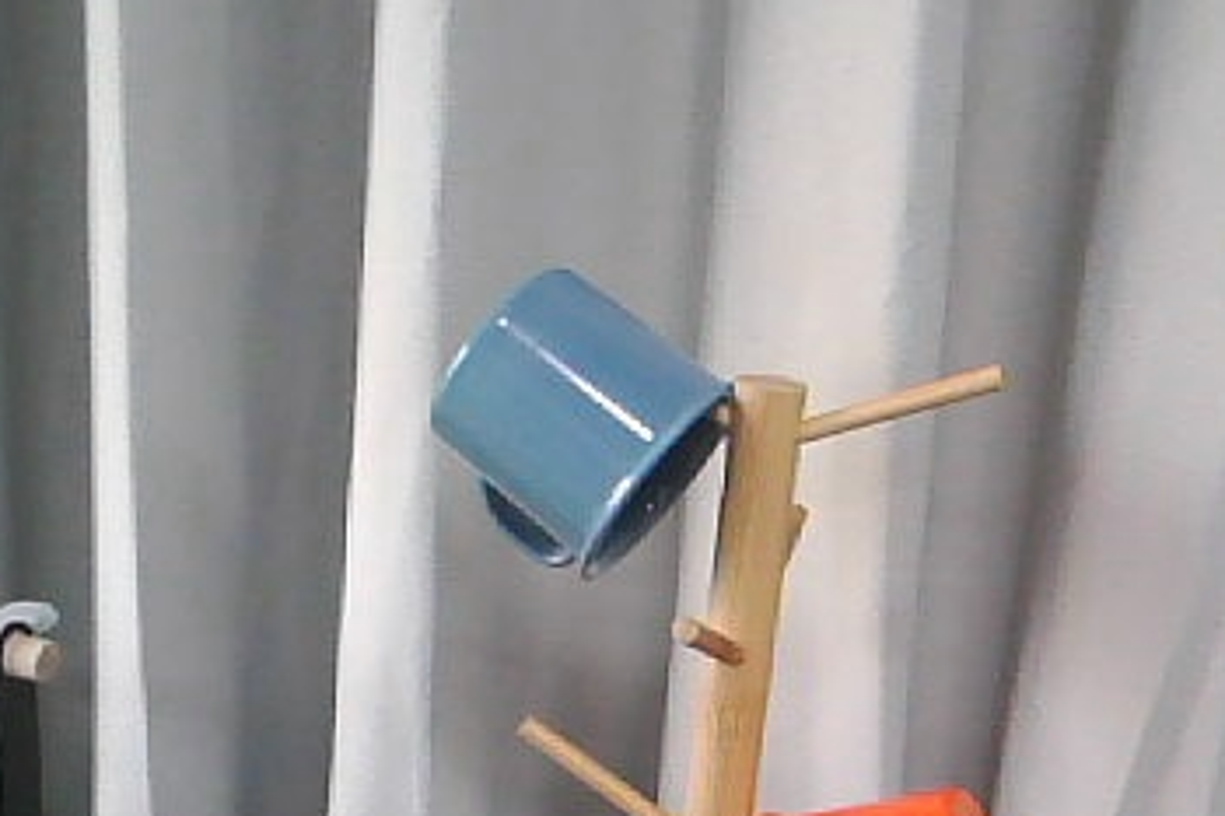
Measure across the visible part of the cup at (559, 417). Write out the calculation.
Physical size: about 7.8 cm
Edge pixels: (463, 347), (672, 499)
Size in the image = sqrt((672 - 463)^2 + (499 - 347)^2) = 258 px
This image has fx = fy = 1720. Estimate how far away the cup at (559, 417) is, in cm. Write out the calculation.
Distance from the camera = focal length * physical size / size in the image = 1720 * 7.8 / 258 = 52.0 cm
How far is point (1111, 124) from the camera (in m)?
0.59
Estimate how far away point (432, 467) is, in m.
0.66
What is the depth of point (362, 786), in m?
0.70
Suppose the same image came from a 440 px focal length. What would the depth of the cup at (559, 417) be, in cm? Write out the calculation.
Distance from the camera = focal length * physical size / size in the image = 440 * 7.8 / 258 = 13.3 cm
